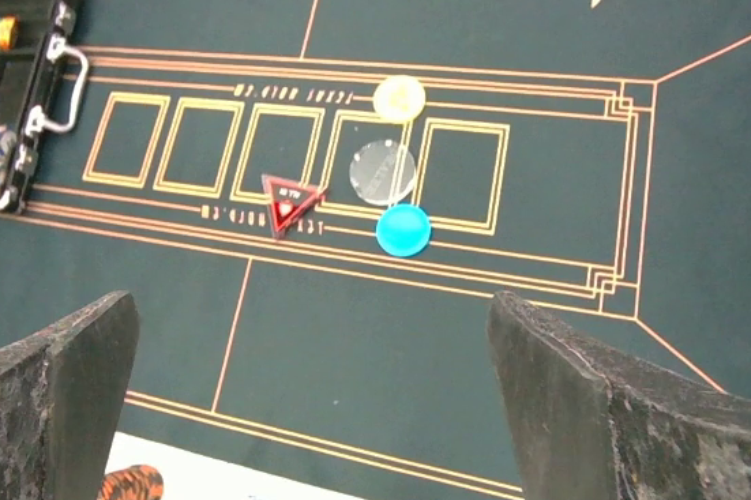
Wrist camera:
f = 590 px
[INFO] end effector tip to the red triangular marker distance: 0.441 m
[INFO] the blue disc lateral offset from jaws: Right by 0.071 m
[INFO] the blue disc offset from the jaw tips along pointing direction: 0.274 m
